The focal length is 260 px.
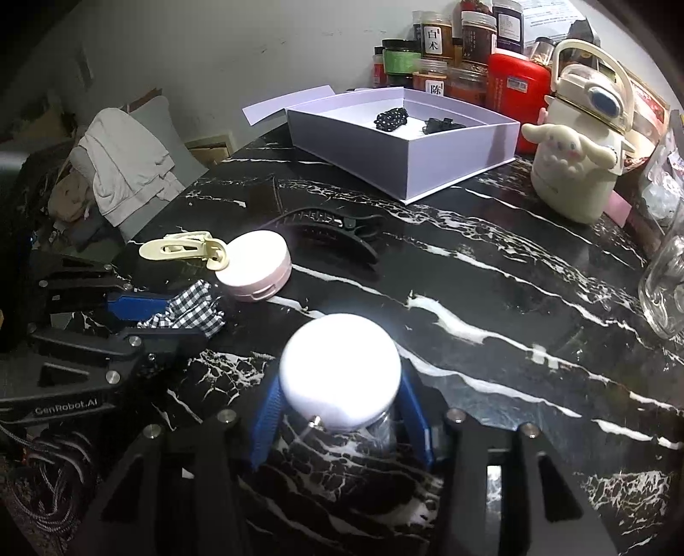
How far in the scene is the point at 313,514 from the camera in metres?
0.089

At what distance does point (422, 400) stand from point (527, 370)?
0.272ft

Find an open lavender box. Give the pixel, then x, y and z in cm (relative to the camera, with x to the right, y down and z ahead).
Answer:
(449,167), at (10.3, -12.0, 21.0)

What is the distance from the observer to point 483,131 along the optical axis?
0.652 ft

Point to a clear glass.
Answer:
[667,287]

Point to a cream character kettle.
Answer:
(573, 167)

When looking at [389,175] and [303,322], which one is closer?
[303,322]

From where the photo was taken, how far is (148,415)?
0.122m

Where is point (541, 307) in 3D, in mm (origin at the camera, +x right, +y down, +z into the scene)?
(135, 7, 138)

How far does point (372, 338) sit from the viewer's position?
0.101 m

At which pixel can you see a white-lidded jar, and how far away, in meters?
[340,372], 0.093 meters

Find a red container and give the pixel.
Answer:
(517,90)

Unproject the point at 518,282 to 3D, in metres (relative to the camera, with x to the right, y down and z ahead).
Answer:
(0.124, -0.009, 0.152)

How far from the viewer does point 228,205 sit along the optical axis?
248mm

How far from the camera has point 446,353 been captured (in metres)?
0.131

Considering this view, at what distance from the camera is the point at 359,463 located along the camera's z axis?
103 millimetres

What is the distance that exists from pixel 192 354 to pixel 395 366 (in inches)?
4.79

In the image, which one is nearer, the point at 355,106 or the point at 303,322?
the point at 303,322

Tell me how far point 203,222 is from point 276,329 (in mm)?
164

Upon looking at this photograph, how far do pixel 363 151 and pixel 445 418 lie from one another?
0.224 m

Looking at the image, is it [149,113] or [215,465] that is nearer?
[215,465]

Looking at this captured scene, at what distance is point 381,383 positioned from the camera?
0.091 meters
